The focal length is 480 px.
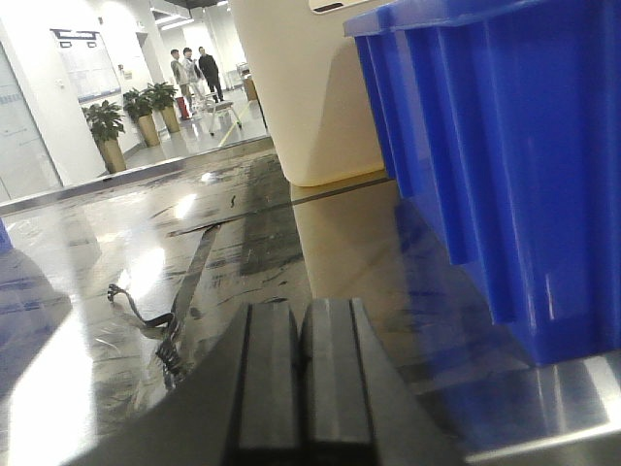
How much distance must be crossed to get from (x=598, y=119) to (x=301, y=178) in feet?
1.355

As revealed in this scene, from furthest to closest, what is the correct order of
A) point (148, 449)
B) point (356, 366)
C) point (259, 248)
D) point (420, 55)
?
point (259, 248) > point (420, 55) > point (356, 366) > point (148, 449)

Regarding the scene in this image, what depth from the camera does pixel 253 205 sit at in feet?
1.865

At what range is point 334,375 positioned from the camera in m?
0.083

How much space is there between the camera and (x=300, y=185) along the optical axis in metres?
0.587

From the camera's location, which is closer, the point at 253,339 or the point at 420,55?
the point at 253,339

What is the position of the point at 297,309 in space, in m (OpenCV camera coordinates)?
(-0.002, 0.065, 0.319)

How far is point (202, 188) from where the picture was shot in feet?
2.356

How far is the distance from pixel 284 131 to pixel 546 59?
15.81 inches

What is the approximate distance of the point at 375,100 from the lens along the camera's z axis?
17.62 inches

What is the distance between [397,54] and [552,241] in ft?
0.519

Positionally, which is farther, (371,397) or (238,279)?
(238,279)

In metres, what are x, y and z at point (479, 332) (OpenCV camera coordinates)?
(0.094, 0.063, 0.251)

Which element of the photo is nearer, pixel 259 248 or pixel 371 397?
pixel 371 397

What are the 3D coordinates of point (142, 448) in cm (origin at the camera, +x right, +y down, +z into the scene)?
(-2.1, 3.1, 6.3)

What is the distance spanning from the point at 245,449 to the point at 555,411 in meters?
0.176

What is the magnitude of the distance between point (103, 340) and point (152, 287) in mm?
76

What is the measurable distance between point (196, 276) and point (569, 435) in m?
0.305

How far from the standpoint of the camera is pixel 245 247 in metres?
0.452

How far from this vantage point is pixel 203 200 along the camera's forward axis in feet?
2.134

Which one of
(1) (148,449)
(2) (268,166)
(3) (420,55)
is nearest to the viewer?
(1) (148,449)

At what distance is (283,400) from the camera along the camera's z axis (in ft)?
0.250

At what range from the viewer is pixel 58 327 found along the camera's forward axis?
389 millimetres
